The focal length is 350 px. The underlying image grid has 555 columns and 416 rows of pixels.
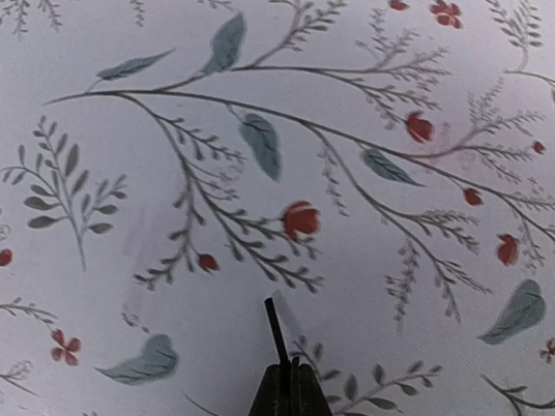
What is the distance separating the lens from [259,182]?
10.7 cm

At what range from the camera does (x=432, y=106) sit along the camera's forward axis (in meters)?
0.12

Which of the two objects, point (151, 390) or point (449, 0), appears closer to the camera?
point (151, 390)

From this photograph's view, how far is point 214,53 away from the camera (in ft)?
0.37

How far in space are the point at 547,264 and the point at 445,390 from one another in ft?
0.21

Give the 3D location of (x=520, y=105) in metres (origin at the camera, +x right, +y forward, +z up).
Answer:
(0.101, 0.119, 0.042)

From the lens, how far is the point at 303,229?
0.11m

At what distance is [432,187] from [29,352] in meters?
0.15

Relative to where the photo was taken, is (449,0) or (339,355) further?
(449,0)

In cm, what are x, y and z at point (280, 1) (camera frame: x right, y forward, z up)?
(0.1, 11.8, 7.8)

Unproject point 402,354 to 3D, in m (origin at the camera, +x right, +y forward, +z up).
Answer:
(0.040, 0.102, -0.047)

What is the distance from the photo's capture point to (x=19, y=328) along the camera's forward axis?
0.09 meters

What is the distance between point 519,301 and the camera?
0.11 meters

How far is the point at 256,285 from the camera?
10.2cm

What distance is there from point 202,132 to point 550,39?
17.4 cm

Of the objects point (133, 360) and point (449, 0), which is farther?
point (449, 0)

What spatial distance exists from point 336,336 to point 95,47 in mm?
131

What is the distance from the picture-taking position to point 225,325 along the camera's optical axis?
0.10 meters

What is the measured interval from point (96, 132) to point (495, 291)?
0.486 feet

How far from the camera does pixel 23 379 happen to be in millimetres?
92

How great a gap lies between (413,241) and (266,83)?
0.07 metres
